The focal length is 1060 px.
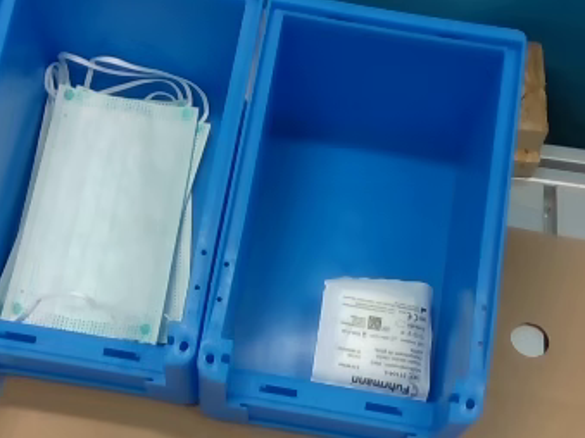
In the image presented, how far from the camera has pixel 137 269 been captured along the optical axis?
66.1 centimetres

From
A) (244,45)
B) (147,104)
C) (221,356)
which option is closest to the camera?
(221,356)

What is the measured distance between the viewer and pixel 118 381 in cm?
61.7

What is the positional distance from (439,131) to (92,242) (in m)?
0.24

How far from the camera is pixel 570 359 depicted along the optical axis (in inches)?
26.96

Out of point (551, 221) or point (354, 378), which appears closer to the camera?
point (354, 378)

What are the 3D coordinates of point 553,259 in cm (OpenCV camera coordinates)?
(17.6, 2.8, 72.8)

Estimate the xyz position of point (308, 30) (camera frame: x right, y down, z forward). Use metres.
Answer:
(0.009, -0.111, 0.637)

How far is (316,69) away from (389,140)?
8.7 cm

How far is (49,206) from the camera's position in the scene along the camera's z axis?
67.1cm

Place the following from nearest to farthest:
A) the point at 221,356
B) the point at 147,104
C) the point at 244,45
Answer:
the point at 221,356 < the point at 244,45 < the point at 147,104

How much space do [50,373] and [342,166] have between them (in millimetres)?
242

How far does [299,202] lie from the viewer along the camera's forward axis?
0.71 metres

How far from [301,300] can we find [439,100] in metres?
0.15

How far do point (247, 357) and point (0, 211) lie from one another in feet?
0.57

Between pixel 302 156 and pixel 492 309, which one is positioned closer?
pixel 492 309

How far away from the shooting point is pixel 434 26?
0.62 m

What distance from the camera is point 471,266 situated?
591mm

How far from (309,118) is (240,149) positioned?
137mm

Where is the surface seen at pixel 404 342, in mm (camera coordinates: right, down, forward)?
(68, 75, 640)

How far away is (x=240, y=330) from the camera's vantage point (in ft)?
2.15

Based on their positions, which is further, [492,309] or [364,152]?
[364,152]

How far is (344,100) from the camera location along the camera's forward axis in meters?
0.70
